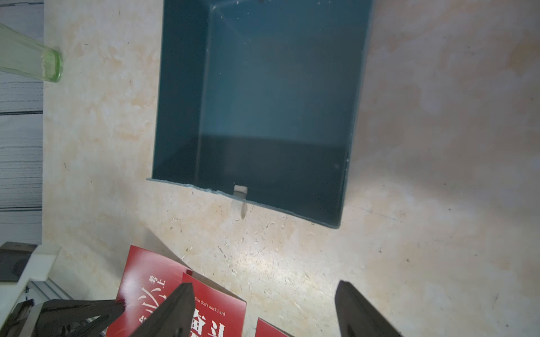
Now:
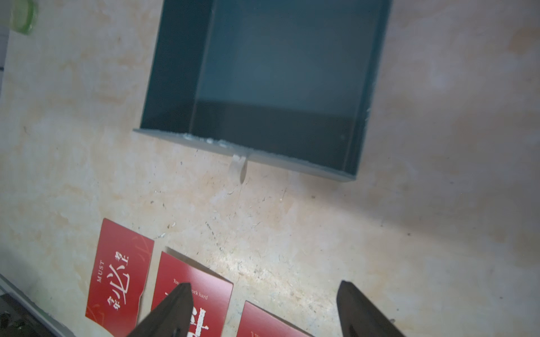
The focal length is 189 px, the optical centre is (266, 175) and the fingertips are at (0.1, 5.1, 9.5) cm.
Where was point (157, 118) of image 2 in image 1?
[168, 160]
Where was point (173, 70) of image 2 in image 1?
[176, 115]
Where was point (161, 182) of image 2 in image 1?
[177, 210]
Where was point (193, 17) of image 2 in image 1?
[190, 62]
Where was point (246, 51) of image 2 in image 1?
[241, 86]
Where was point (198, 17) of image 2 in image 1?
[195, 60]
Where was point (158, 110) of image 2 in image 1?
[167, 153]
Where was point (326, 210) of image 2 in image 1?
[325, 236]
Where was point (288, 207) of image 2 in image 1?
[289, 233]
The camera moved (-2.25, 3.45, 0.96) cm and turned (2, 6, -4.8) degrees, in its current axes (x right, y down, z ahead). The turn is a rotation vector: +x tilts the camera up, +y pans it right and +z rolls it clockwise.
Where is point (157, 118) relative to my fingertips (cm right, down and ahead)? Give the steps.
Match in image 1: (168, 160)
Lens distortion: small
With the camera's turn undone = (168, 160) rotated by (-2, -6, 4.8) degrees = (143, 156)
Disparity in y = 156 − 118 = 38 px
Pixels from centre = 156 − 175 = -19 px
Depth = (focal length × move down − pixels from centre × move ahead) ÷ disparity = (189 × 3.45 − (-19) × 0.96) ÷ 38 = (652.05 − (-18.24)) ÷ 38 = 670.29 ÷ 38 = 17.6 cm
Right of the camera ≈ -10.1 cm
Down from the camera ≈ -5.0 cm
Offset = (right, down, depth) − fingertips = (-10.1, -5.0, 17.6) − (0.1, 5.1, 9.5) = (-10.2, -10.1, 8.1) cm
If I closed now, would that point be between the fingertips? no
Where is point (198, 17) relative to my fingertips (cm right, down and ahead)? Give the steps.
Match in image 1: (195, 60)
Lens distortion: small, but non-square pixels can throw off triangulation
Depth by eye ≈ 20.3 cm
Right of the camera ≈ -7.3 cm
Down from the camera ≈ -15.8 cm
Offset = (right, down, depth) − fingertips = (-7.3, -15.8, 20.3) − (0.1, 5.1, 9.5) = (-7.4, -20.9, 10.8) cm
If I closed now, would that point be between the fingertips? no
